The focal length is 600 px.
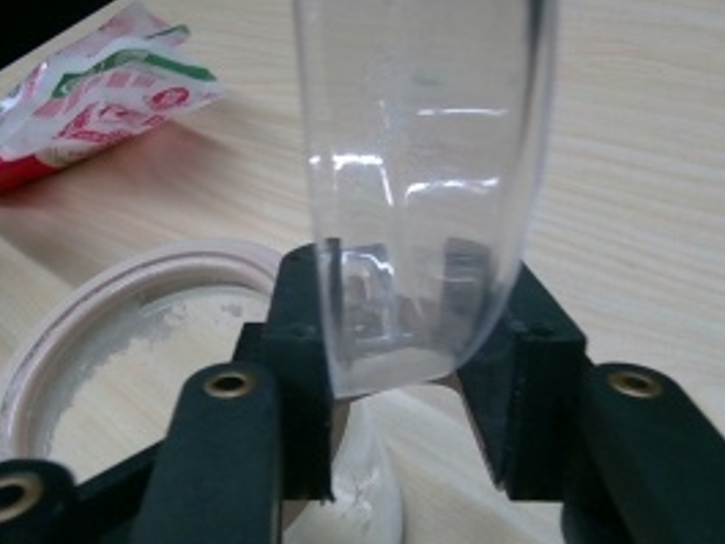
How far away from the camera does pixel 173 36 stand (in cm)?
29.2

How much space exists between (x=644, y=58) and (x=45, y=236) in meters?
0.342

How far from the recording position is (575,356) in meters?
0.077

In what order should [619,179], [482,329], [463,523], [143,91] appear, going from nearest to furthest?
[482,329], [463,523], [619,179], [143,91]

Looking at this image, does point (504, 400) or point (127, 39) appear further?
point (127, 39)

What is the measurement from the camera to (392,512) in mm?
185

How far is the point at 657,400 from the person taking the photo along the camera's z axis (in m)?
0.070

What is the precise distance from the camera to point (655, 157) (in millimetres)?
265

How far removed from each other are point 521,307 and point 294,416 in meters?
0.035

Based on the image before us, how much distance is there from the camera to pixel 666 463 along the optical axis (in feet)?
0.194

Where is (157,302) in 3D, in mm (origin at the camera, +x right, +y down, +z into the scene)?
(-51, 7, 147)

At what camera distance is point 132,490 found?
0.065 metres

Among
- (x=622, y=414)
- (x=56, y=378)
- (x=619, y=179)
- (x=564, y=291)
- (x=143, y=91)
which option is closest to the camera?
(x=622, y=414)

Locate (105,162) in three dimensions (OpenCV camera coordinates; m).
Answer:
(-0.162, -0.069, 0.366)

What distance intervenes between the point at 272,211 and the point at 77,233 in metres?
0.115

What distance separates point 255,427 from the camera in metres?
0.064

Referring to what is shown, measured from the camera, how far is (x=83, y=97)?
29.0 centimetres

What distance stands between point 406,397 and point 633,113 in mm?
184

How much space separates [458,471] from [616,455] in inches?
5.36

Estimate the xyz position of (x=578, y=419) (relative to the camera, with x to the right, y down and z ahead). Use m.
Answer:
(0.027, 0.018, 0.075)

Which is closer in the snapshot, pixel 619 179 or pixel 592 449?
pixel 592 449

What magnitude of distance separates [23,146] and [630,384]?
342mm
